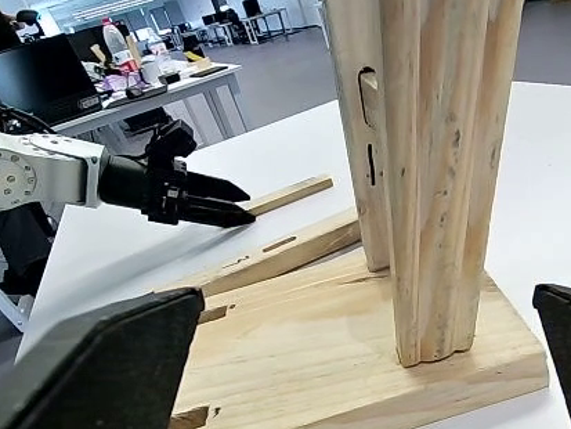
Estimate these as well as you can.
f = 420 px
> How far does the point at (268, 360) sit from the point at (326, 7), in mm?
I'd say 179 millimeters.
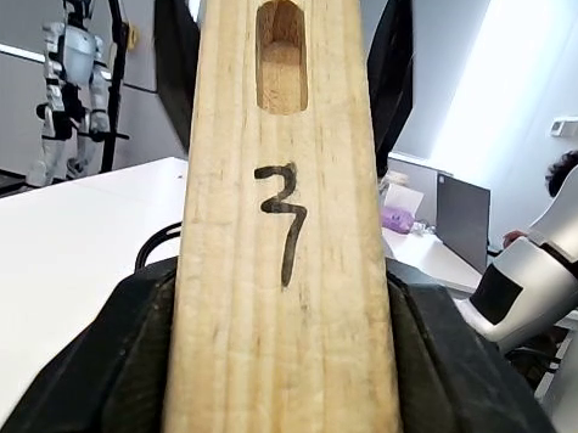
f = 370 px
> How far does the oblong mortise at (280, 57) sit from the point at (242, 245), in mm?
I'd say 64 millimeters.
